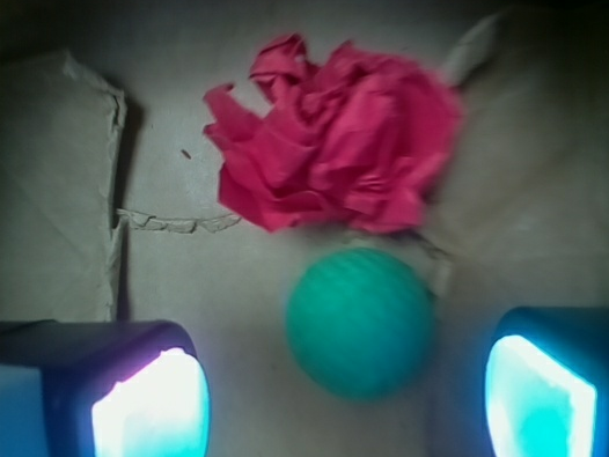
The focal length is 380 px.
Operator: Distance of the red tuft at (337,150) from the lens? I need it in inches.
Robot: Approximately 3.3 inches.
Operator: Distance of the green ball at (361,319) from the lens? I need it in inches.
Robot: Approximately 3.4 inches.
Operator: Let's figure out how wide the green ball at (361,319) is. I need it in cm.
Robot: Approximately 3.6 centimetres.
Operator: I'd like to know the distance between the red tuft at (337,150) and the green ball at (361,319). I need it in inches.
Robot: Approximately 1.5 inches.
